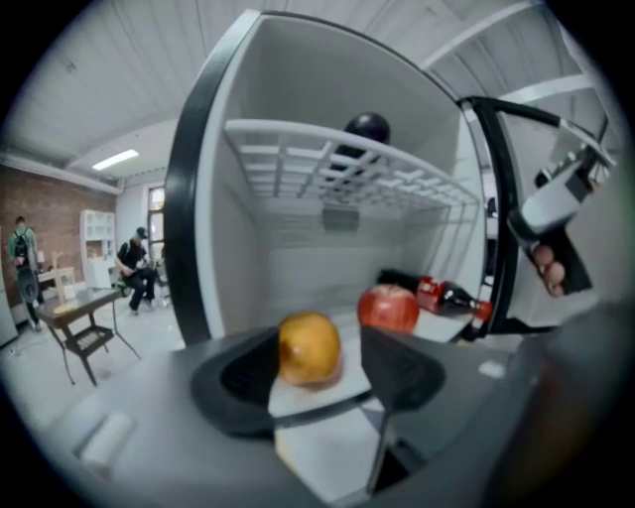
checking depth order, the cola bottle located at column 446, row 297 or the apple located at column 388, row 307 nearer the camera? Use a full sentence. The cola bottle located at column 446, row 297 and the apple located at column 388, row 307 differ in depth, and the closer of them is the apple.
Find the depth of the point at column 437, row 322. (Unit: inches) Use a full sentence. The distance from the camera to the point at column 437, row 322 comes out to 7.3 inches.
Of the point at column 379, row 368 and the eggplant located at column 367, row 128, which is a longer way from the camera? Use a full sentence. Between the point at column 379, row 368 and the eggplant located at column 367, row 128, the one lying at greater depth is the eggplant located at column 367, row 128.
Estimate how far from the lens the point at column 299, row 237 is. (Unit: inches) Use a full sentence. The camera sees the point at column 299, row 237 at a depth of 11.2 inches.
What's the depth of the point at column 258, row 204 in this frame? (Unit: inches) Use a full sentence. From the viewpoint of this photo, the point at column 258, row 204 is 9.8 inches away.
